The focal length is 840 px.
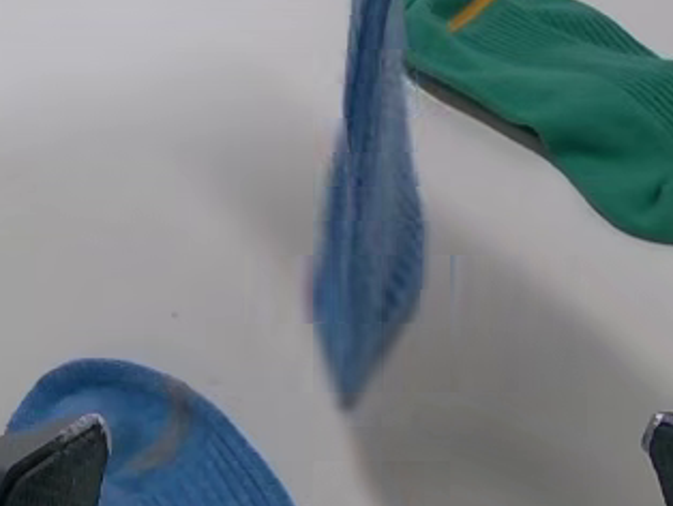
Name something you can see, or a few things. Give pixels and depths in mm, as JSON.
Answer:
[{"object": "dark green socks", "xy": [601, 93], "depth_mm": 344}]

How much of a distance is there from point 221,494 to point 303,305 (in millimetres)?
79

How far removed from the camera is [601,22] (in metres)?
0.42

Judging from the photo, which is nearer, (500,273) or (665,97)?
(500,273)

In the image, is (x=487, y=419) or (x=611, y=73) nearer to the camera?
(x=487, y=419)

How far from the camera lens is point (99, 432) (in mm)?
100

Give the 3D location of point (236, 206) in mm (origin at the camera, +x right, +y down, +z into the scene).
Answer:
(-37, -16, 313)

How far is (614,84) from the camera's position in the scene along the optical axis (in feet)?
1.14

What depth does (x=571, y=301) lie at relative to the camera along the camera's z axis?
0.27m

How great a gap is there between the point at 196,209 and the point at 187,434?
0.377 feet

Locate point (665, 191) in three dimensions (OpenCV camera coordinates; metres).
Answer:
(0.117, -0.021, 0.304)

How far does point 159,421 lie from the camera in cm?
22.2

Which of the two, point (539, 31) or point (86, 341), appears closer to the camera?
point (86, 341)

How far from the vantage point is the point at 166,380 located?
234mm

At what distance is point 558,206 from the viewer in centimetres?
31.1

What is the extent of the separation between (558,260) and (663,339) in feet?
0.15

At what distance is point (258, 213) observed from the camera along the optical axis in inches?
12.18

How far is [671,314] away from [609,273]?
2.5cm
